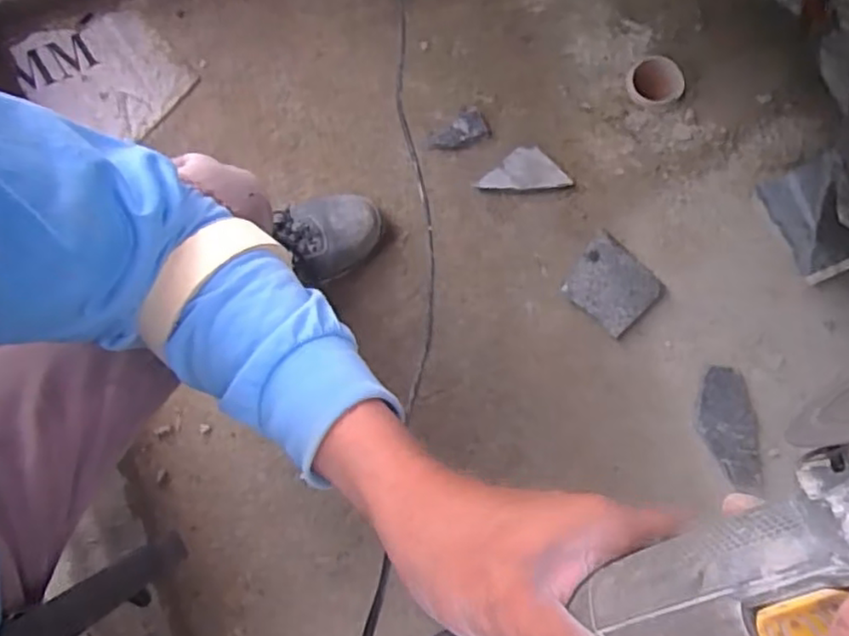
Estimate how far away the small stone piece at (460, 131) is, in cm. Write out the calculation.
Edges: (428, 145), (486, 119)
Real size ≈ 9.3 cm
Apparent size = sqrt((486 - 428)^2 + (145 - 119)^2) = 64 px
Focal length ≈ 660 px
Distance from the camera = focal length * real size / apparent size = 660 * 9.3 / 64 = 95.9 cm
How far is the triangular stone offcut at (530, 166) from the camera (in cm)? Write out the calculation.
Edges: (474, 184), (570, 177)
Real size ≈ 13.9 cm
Apparent size = sqrt((570 - 474)^2 + (184 - 177)^2) = 96 px
Distance from the camera = focal length * real size / apparent size = 660 * 13.9 / 96 = 95.6 cm
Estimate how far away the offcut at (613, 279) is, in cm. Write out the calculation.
Edges: (579, 257), (643, 315)
Real size ≈ 11.9 cm
Apparent size = sqrt((643 - 579)^2 + (315 - 257)^2) = 86 px
Distance from the camera = focal length * real size / apparent size = 660 * 11.9 / 86 = 91.3 cm
